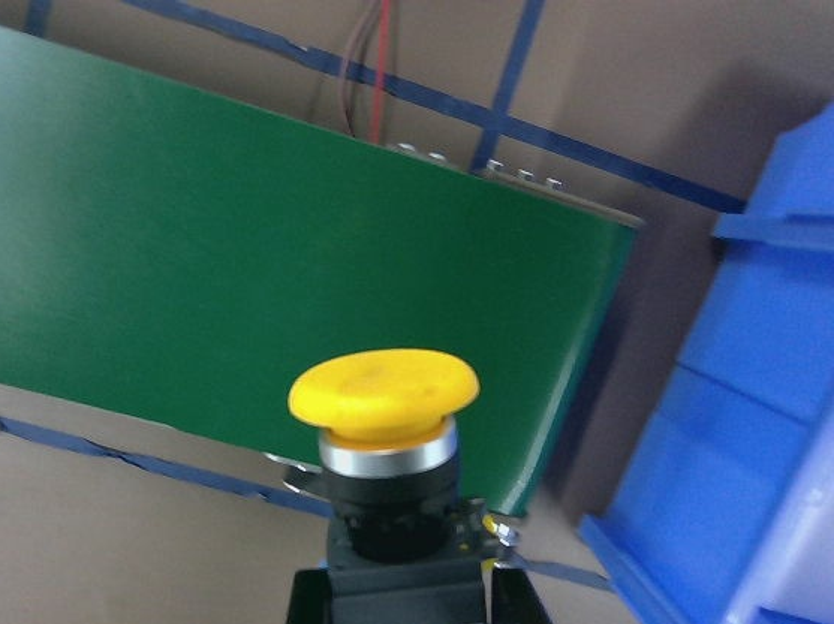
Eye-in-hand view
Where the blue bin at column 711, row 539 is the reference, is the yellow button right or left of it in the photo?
Left.
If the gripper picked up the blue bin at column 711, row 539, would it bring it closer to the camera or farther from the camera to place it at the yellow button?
Closer.
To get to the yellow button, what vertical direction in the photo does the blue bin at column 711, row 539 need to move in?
Up.
